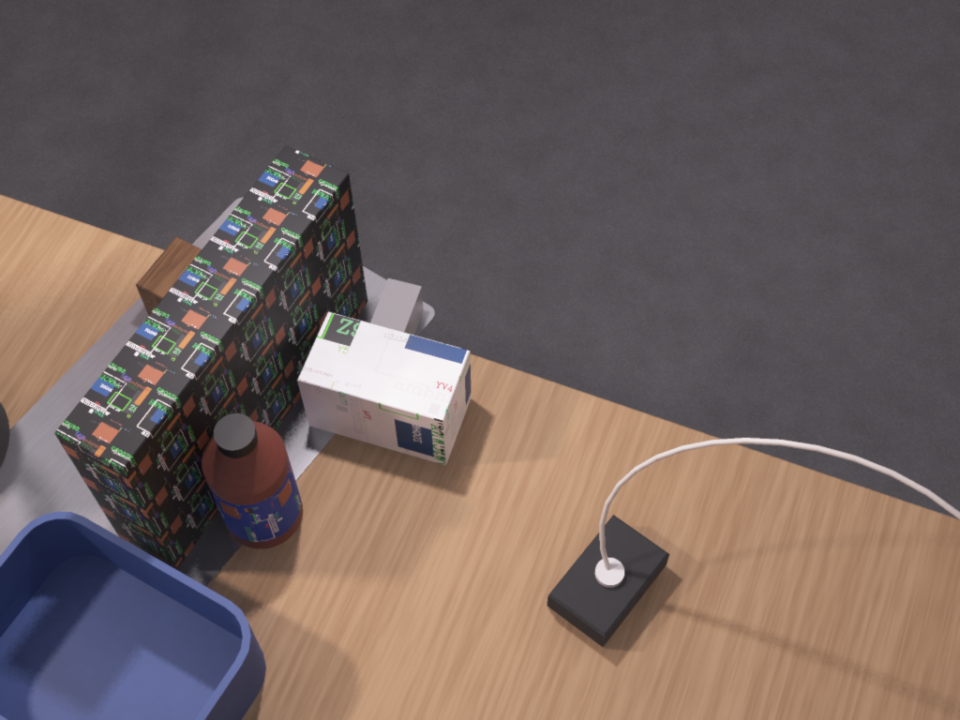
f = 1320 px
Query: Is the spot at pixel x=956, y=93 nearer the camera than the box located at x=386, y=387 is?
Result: No.
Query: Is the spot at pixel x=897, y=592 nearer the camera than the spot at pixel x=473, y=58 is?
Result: Yes.
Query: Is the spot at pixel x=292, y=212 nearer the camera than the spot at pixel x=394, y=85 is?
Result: Yes.
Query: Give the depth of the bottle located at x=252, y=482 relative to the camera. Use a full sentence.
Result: The distance between the lens and the bottle located at x=252, y=482 is 97 cm.
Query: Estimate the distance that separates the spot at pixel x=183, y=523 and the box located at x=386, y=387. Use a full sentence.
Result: Taking depth into account, the spot at pixel x=183, y=523 and the box located at x=386, y=387 are 19 cm apart.
